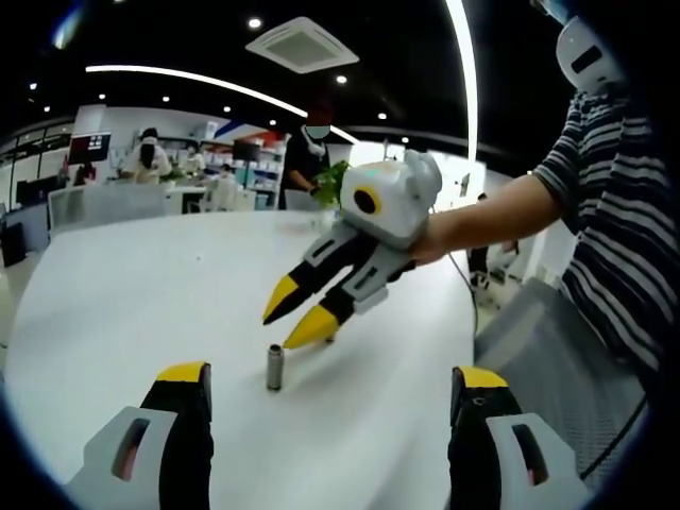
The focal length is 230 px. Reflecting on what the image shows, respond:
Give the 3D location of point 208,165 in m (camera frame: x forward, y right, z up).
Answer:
(4.059, -2.797, 2.178)

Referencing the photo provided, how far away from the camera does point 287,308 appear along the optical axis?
0.645 feet

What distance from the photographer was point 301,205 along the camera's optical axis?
158.4 cm

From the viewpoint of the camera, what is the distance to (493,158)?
141.25 inches

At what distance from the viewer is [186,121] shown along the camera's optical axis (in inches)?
130.77

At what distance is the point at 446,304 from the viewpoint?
1.596ft

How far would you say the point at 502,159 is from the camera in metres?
3.48

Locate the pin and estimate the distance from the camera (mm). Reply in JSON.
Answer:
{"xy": [274, 367], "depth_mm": 195}

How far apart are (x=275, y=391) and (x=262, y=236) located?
642 mm

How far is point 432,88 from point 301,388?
390.6cm

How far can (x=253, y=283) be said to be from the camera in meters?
0.42

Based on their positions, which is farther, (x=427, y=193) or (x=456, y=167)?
(x=456, y=167)

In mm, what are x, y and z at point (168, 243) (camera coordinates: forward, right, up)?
(526, -490, 59)

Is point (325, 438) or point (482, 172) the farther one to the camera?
point (482, 172)

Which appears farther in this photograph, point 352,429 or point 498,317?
point 498,317

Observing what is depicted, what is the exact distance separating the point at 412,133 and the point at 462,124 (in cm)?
117.8

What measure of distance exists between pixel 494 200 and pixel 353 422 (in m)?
0.30

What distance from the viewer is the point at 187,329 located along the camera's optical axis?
24.8 cm
